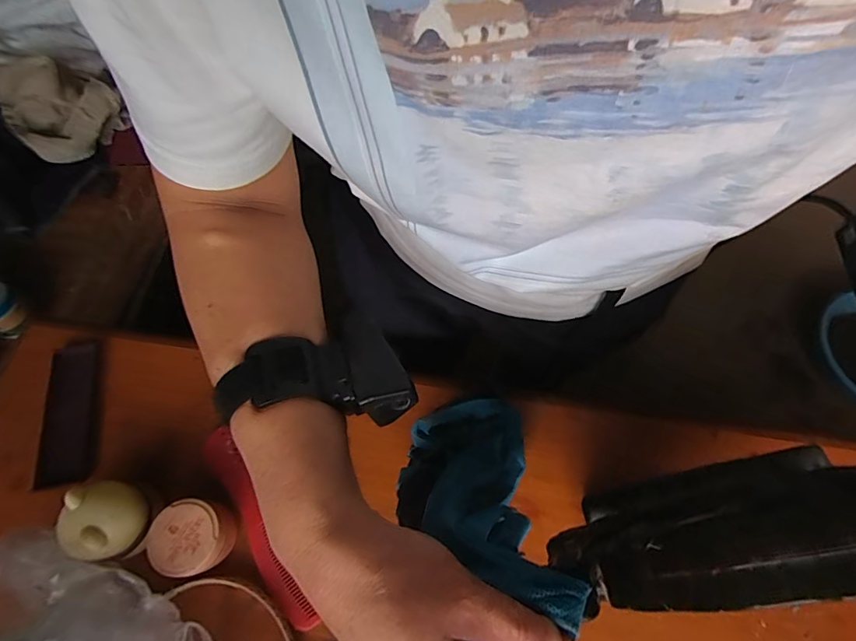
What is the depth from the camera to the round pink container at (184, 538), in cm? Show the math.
Opposite edges: (144, 538), (236, 538)
Actual span across the view ≈ 8.6 cm
Apparent span = 236 - 144 = 92 px
Focal length ≈ 450 px
Distance from the camera = focal length · actual span / apparent span = 450 · 8.6 / 92 = 42.1 cm
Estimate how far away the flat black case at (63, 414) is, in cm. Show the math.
Opposite edges: (84, 338), (62, 485)
Actual span across the view ≈ 16.2 cm
Apparent span = √((84 - 62)² + (485 - 338)²) = 149 px
Distance from the camera = focal length · actual span / apparent span = 450 · 16.2 / 149 = 48.9 cm
